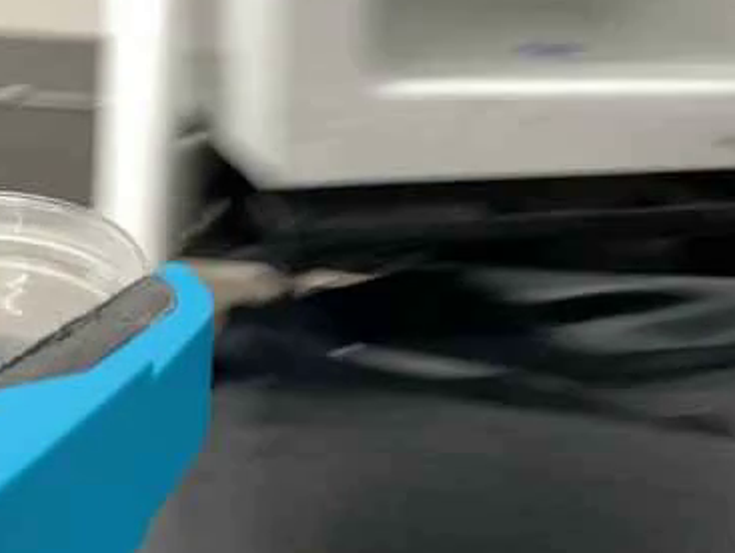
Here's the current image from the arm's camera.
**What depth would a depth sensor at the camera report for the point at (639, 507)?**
26.3 cm

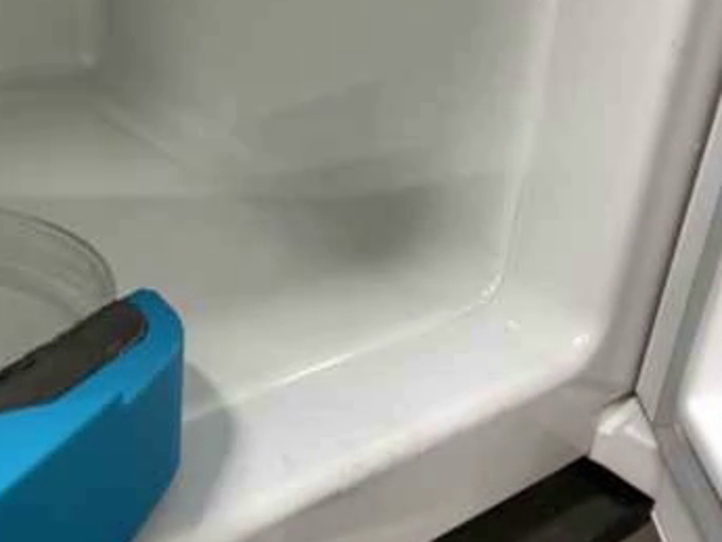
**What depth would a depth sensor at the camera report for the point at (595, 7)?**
21.6 cm

